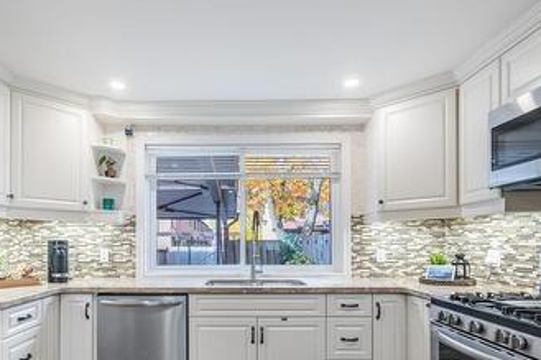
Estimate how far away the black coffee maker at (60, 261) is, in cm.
331.4
